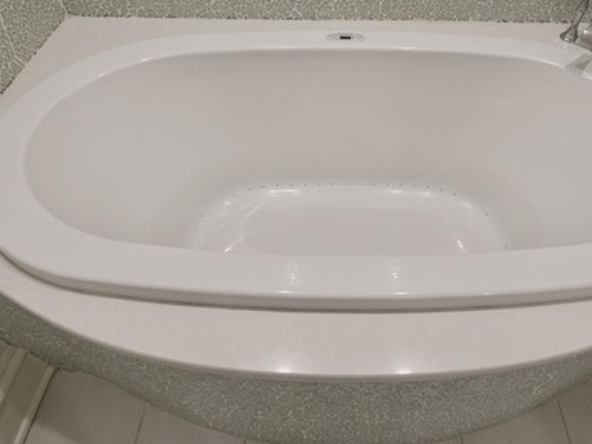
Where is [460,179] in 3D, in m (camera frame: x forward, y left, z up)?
(1.14, -0.43, 0.11)

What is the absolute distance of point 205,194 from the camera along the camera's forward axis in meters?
1.18

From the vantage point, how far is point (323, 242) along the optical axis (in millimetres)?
1131

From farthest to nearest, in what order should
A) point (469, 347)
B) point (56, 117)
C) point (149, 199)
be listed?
point (149, 199) > point (56, 117) > point (469, 347)

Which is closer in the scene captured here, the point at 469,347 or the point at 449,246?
the point at 469,347

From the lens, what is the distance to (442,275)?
0.60 m

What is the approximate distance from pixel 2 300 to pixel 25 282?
0.50 feet

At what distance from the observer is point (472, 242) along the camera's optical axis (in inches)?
43.0

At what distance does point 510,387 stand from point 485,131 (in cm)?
62

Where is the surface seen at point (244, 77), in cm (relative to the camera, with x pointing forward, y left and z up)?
(107, 12, 34)

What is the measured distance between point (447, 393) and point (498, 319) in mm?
177

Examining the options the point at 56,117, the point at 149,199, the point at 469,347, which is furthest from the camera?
the point at 149,199

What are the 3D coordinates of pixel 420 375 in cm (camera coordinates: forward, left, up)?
(55, -15, -18)

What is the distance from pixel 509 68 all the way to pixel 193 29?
0.74 m

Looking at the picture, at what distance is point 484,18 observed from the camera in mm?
1036

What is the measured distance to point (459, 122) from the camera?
1088 mm

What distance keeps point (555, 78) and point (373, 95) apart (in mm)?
408

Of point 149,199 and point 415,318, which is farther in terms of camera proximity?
point 149,199

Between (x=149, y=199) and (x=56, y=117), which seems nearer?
(x=56, y=117)

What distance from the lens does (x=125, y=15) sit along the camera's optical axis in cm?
113

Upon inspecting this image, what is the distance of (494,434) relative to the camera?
994mm

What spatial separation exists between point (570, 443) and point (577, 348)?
0.58 meters

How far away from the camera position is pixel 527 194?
3.42 ft
